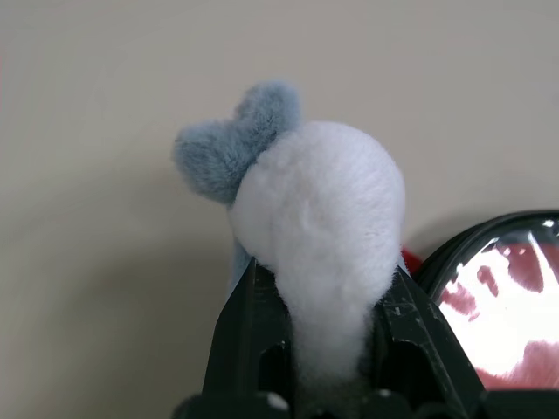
Find which of the point at (428, 308) and the point at (458, 224) lies farther from the camera.
Answer:
Looks like the point at (458, 224).
Find which of the point at (458, 318) and the point at (257, 140) lies farther from the camera.
Answer:
Looks like the point at (458, 318).
Measure the point at (320, 223) to the point at (299, 326), straight line. Report lengths in mm. Roughly is fine.
Answer:
Best guess: 19 mm.
